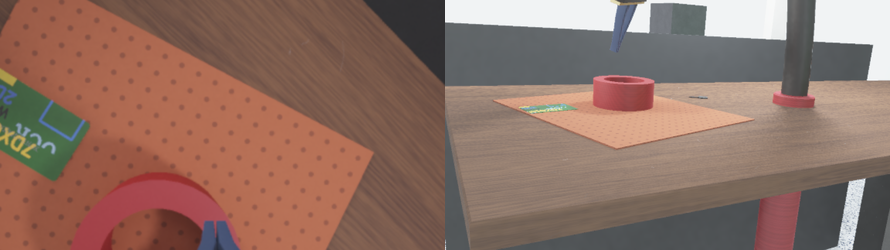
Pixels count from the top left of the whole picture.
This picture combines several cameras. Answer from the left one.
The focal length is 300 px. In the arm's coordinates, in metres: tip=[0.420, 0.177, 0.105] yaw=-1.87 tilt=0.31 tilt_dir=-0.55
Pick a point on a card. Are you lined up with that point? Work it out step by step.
Card: pixel (24, 124)
Spot straight below the gripper: (203, 210)
Error right in the image ≈ -0.135 m
Error up in the image ≈ 0.060 m
Image right, in the arm's axes = (cos(yaw), sin(yaw)) = (cos(-1.87), sin(-1.87)) = (-0.295, -0.956)
Image up, in the arm's axes = (-sin(yaw), cos(yaw)) = (0.956, -0.295)
Move = error right × image right + error up × image up = -0.135 × (-0.295, -0.956) + 0.060 × (0.956, -0.295) = (0.097, 0.111) m
New position = tip + move = (0.420, 0.177) + (0.097, 0.111) = (0.517, 0.288) m
Length of the move = √(0.097² + 0.111²) = 0.147 m
Lined up (within 0.02 m)? 0.147 ≥ 0.02, so no
